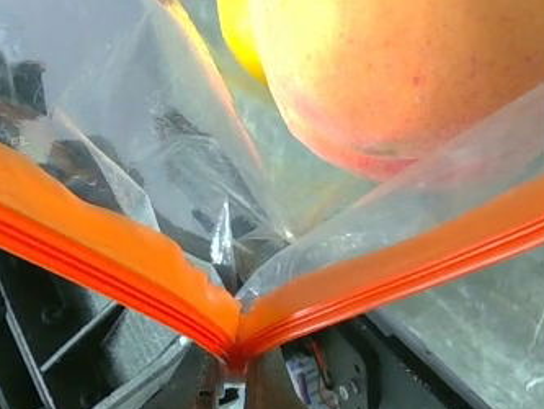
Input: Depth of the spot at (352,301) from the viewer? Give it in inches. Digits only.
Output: 5
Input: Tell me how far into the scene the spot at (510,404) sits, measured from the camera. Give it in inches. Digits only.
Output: 11
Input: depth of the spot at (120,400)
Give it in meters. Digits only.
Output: 0.17
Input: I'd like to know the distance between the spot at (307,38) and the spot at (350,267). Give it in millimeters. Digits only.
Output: 61
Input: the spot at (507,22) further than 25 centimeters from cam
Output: nope
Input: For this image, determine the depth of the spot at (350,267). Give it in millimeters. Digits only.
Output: 138
